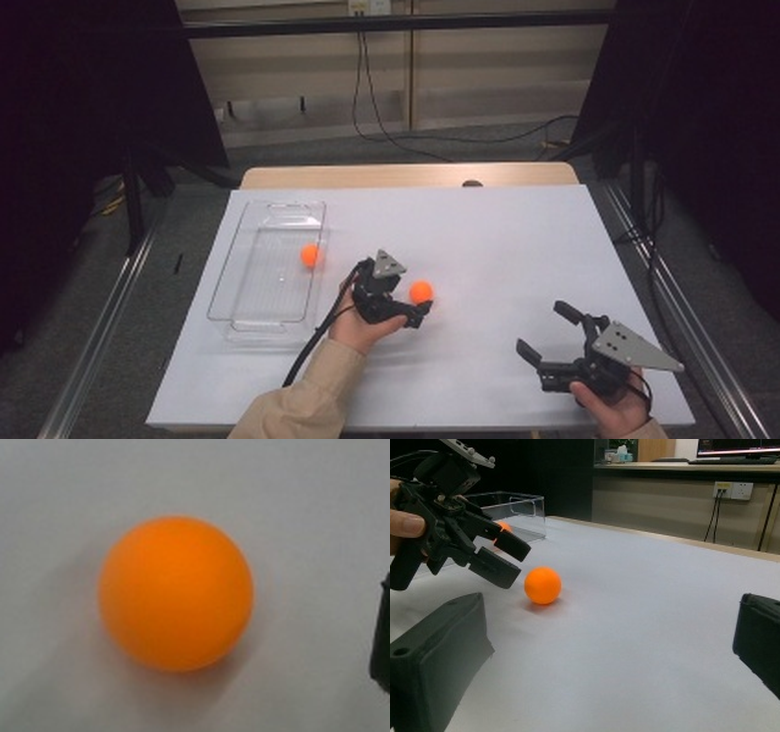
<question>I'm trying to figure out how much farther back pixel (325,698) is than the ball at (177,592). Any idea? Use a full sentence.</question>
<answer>The offset in depth of pixel (325,698) relative to the ball at (177,592) is 3.4 cm.</answer>
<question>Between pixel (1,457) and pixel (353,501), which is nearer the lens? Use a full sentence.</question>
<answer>When pixel (353,501) and pixel (1,457) are compared by distance to the camera, the closer is pixel (1,457).</answer>
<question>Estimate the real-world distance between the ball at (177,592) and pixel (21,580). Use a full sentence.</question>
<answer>Measured in 3D, the distance from the ball at (177,592) to pixel (21,580) is 5.8 cm.</answer>
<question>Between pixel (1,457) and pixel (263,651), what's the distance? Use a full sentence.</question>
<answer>Pixel (263,651) lies at a distance from pixel (1,457) of about 11.3 cm.</answer>
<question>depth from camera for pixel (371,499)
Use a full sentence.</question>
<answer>The depth of pixel (371,499) is 19.2 cm.</answer>
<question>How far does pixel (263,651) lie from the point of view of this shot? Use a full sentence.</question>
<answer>In camera coordinates, pixel (263,651) has a depth of 14.7 cm.</answer>
